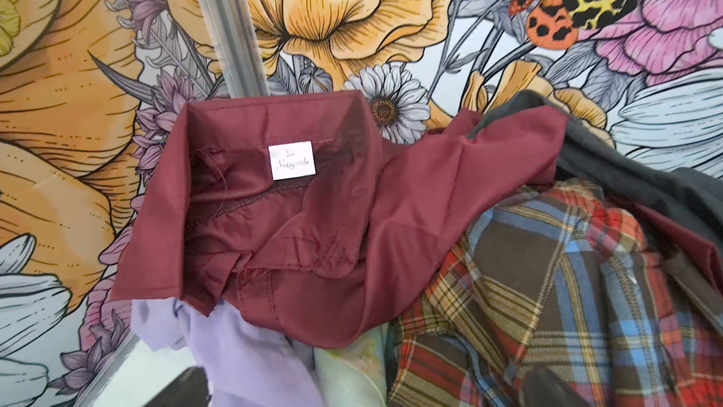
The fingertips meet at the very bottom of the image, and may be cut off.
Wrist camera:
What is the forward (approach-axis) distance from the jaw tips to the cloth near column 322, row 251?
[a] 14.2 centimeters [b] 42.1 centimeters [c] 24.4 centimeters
a
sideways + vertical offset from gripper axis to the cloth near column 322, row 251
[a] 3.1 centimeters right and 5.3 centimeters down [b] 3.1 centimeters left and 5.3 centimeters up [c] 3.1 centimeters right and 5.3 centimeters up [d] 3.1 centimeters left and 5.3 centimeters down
d
